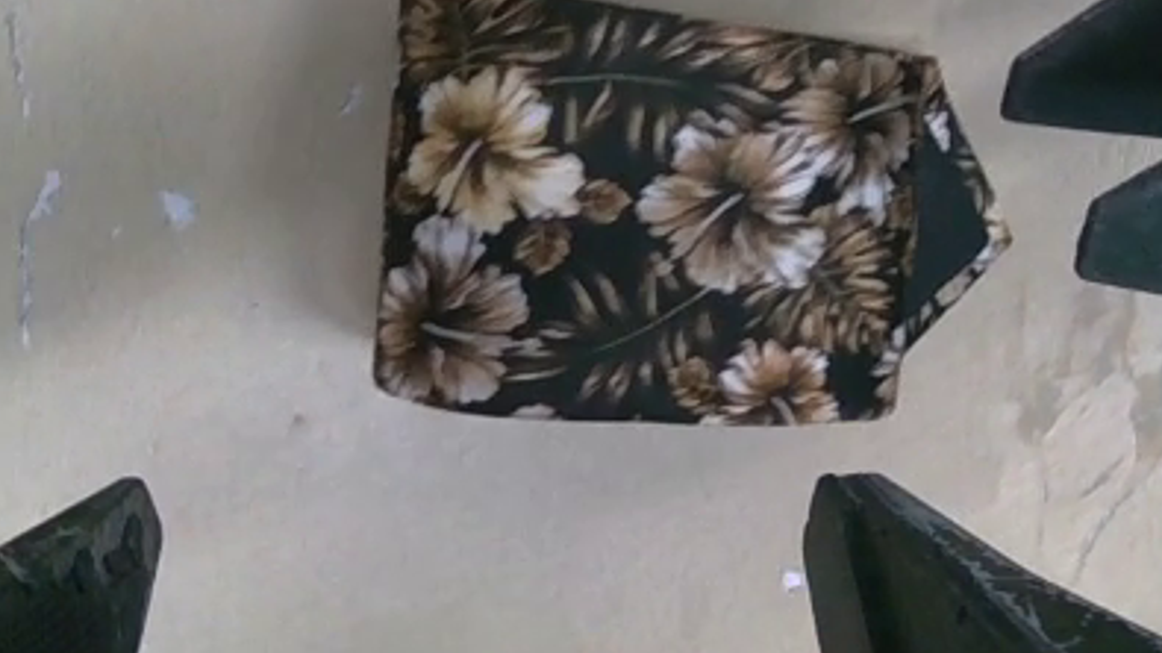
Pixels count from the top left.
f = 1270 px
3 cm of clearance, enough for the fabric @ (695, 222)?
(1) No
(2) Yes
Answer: 1
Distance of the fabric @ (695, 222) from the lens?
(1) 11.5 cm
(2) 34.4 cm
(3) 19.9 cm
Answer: 3
